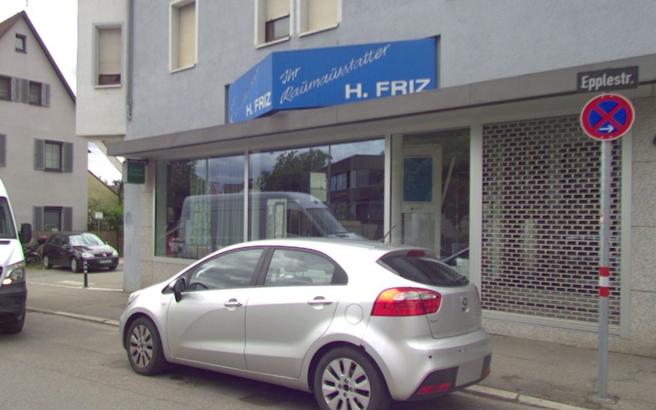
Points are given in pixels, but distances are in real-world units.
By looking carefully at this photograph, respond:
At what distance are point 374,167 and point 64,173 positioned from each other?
61.5 feet

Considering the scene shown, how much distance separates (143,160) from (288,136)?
189 inches

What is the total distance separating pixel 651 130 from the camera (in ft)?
28.2

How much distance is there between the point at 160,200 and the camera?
12708 mm

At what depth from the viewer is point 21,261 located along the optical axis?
7.60 meters

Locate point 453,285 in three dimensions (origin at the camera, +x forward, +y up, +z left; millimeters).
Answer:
(4526, -610, -957)

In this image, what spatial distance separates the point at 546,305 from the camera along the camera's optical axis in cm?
755

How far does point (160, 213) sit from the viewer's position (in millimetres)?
12724

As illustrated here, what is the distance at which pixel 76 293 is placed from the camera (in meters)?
13.7

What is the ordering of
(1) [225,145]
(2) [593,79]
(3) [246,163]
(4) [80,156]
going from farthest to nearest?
(4) [80,156]
(3) [246,163]
(1) [225,145]
(2) [593,79]

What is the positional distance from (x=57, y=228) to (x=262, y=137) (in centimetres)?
2074

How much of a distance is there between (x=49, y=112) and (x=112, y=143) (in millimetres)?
14106

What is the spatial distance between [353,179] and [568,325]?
7.30 m

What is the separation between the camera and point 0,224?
9000 mm

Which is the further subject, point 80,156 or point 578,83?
point 80,156

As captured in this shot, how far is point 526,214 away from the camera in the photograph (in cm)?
953

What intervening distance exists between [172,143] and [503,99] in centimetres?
621

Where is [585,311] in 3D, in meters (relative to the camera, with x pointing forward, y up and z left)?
(7.47, -1.29, -3.17)

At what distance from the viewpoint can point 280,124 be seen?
9.05 metres

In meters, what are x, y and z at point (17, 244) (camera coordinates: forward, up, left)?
(7.92, -0.57, 4.66)

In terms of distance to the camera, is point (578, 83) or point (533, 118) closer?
point (578, 83)

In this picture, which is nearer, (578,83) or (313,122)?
(578,83)

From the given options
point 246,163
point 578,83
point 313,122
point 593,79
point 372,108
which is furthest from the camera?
point 246,163
